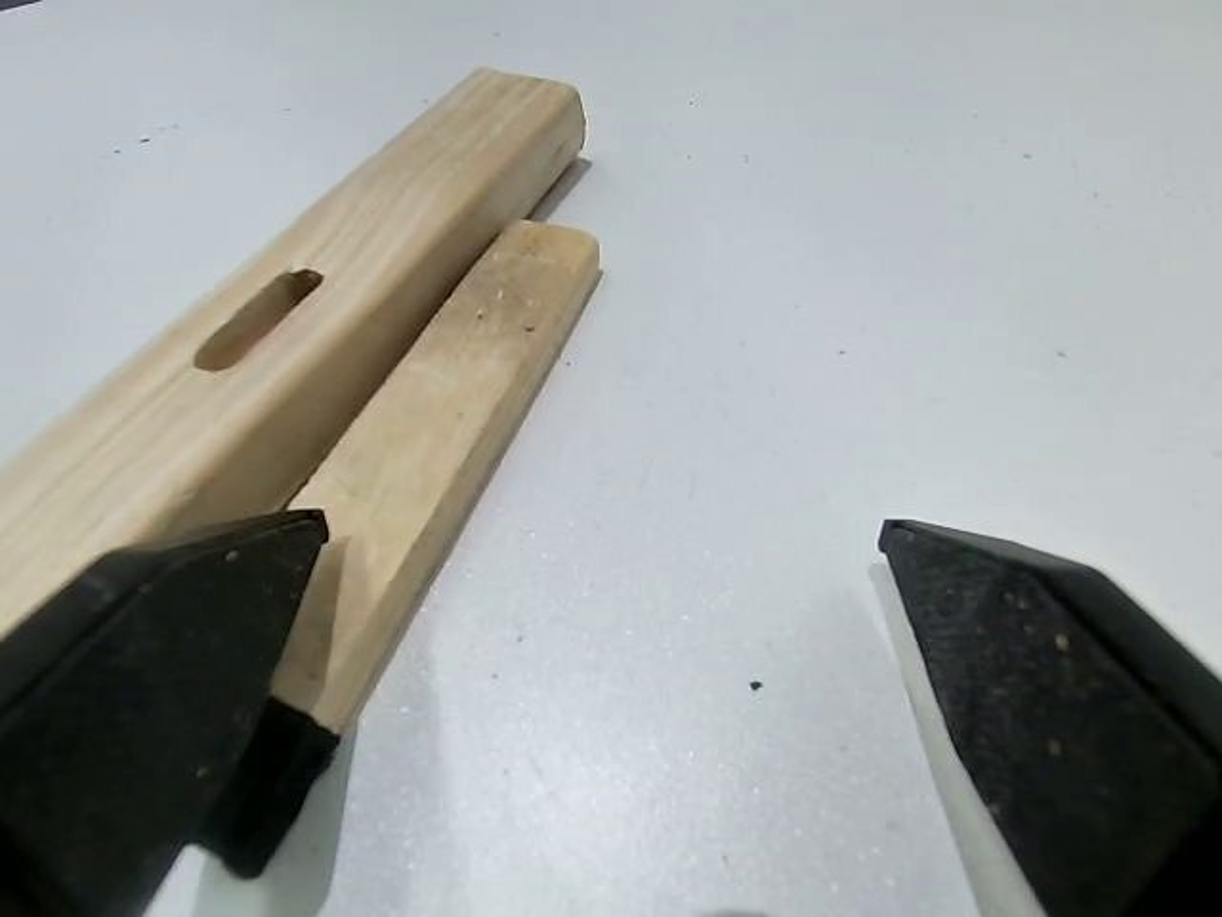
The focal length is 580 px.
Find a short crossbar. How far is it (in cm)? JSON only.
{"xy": [449, 442], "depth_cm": 11.1}
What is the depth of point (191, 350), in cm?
11.0
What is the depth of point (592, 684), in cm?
9.7
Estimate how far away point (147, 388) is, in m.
0.105
